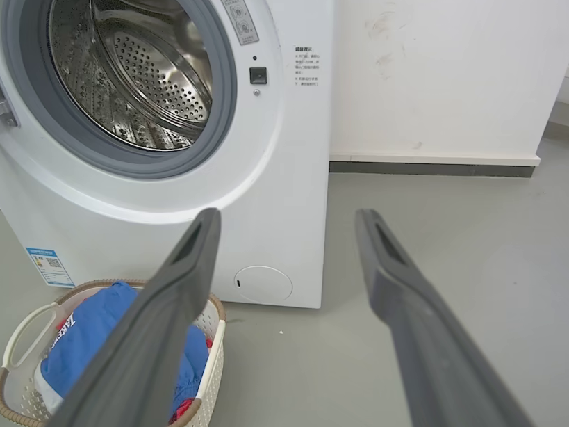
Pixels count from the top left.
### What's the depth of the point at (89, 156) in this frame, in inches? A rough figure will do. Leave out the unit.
22

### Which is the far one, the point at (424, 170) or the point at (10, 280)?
point at (424, 170)

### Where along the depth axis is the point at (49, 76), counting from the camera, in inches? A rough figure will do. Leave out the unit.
21

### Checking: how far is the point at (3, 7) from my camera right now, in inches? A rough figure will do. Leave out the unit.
17

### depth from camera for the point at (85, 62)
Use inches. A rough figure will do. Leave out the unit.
30

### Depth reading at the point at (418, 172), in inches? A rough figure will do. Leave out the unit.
45

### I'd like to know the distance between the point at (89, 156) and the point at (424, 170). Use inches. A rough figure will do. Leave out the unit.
38

